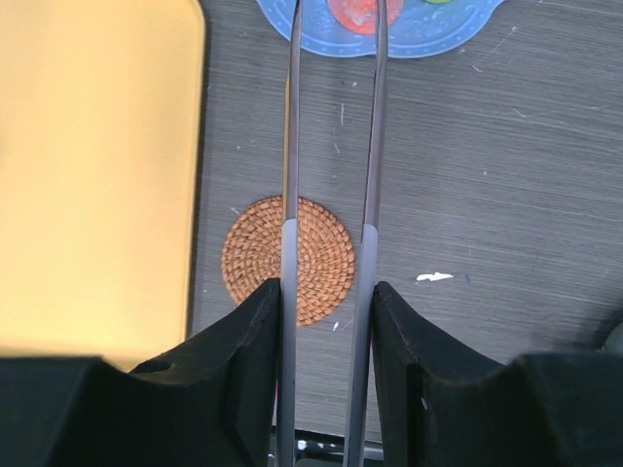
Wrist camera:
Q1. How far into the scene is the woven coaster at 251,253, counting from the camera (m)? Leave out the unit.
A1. 0.339

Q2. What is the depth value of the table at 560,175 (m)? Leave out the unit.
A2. 0.324

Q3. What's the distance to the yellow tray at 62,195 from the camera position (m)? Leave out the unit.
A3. 0.345

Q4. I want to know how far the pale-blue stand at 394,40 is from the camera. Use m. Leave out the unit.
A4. 0.307

